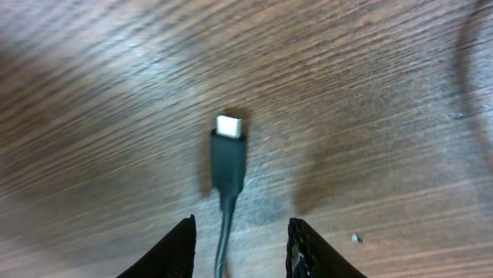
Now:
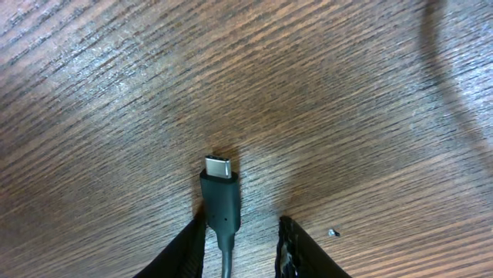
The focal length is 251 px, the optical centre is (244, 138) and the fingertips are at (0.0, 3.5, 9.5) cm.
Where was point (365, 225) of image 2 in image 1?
[388, 235]
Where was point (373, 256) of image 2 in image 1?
[390, 265]
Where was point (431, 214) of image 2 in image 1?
[452, 232]
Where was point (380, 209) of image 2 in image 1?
[404, 222]
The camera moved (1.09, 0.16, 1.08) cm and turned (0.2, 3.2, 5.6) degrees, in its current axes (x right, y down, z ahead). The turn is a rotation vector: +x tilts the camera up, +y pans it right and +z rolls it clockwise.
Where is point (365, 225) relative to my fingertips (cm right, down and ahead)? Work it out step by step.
In image 1: (388, 235)
Lens distortion: small
Corrected for the turn = (388, 235) rotated by (-0.2, -3.2, -5.6) degrees = (379, 220)
Disparity in x = 379 - 365 = 14 px
Pixels from centre = 379 - 244 = 135 px
Depth = (focal length * move right - pixels from centre * move ahead) / disparity = (251 * 1.09 - 135 * 1.08) / 14 = (273.59 - 145.8) / 14 = 127.79 / 14 = 9.1 cm
Right of the camera = (x - centre x) * depth / focal length = (365 - 244) * 9.1 / 251 = 4.4 cm
Down from the camera = (y - centre y) * depth / focal length = (225 - 138) * 9.1 / 251 = 3.2 cm
From the fingertips = (right, down, depth) - fingertips = (4.4, 3.2, 9.1) - (0.0, 3.5, 9.5) = (4.4, -0.3, -0.4) cm
Would the fingertips close on that exact spot? maybe
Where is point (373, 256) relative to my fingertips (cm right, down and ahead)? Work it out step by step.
In image 1: (390, 265)
Lens distortion: small, but the point shifts too little to triangulate reliably
Estimated depth: about 10.2 cm
Right of the camera = (x - centre x) * depth / focal length = (373 - 244) * 10.2 / 251 = 5.2 cm
Down from the camera = (y - centre y) * depth / focal length = (256 - 138) * 10.2 / 251 = 4.8 cm
From the fingertips = (right, down, depth) - fingertips = (5.2, 4.8, 10.2) - (0.0, 3.5, 9.5) = (5.2, 1.3, 0.7) cm
Would the fingertips close on that exact spot? no
